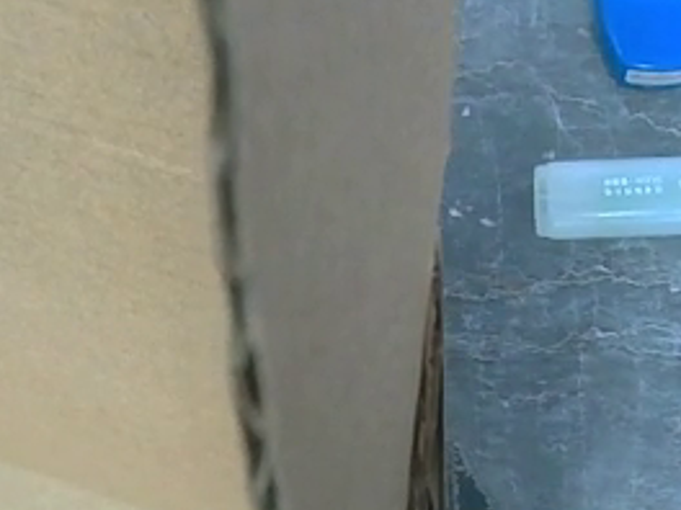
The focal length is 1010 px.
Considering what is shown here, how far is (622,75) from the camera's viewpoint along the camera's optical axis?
304 mm

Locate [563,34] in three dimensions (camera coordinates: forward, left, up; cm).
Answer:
(32.1, -7.1, 7.0)

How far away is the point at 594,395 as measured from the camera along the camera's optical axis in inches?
11.58

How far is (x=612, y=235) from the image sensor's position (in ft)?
0.976

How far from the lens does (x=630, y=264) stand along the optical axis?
0.301m

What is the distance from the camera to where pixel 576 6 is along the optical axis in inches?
12.69

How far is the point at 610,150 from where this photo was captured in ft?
1.016

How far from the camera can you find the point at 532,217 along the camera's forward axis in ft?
1.017

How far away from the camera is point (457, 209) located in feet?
1.031

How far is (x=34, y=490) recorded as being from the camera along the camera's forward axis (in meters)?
0.318
